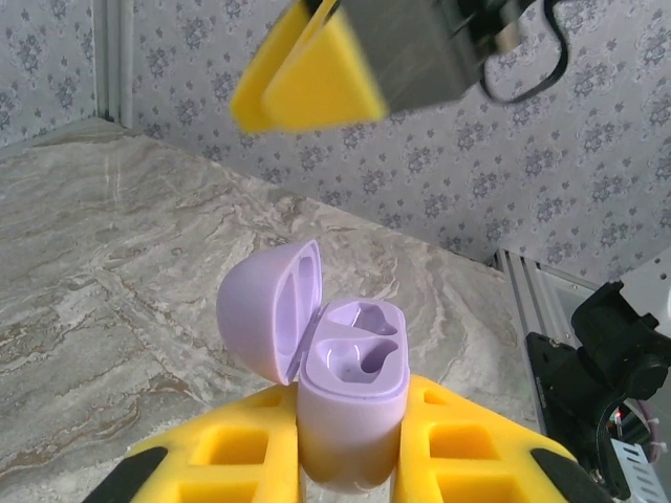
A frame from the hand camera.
Query: the spot at pixel x=285, y=216 further from lens than the lilac plastic charging case at x=350, y=418
Return a boolean.
Result: True
Query: From where the camera is, is the spot at pixel x=129, y=143 the more distant one compared to the spot at pixel x=279, y=392? Return a boolean.
Result: True
Query: Given 1200 mm, is the spot at pixel x=154, y=217 nearer the camera than that? Return a boolean.
Result: True
Query: Is the spot at pixel x=286, y=30 further back in the scene than the spot at pixel x=629, y=34? Return a boolean.
Result: False
Query: How far off is the spot at pixel x=348, y=21 from whoever took this picture? Answer in a sentence.
Result: From where the picture was taken, the spot at pixel x=348, y=21 is about 124 mm away.
Query: Measure the spot at pixel x=154, y=217 to the spot at pixel x=629, y=34, straight line. Answer in a sentence.
Result: The real-world distance between the spot at pixel x=154, y=217 and the spot at pixel x=629, y=34 is approximately 662 mm.
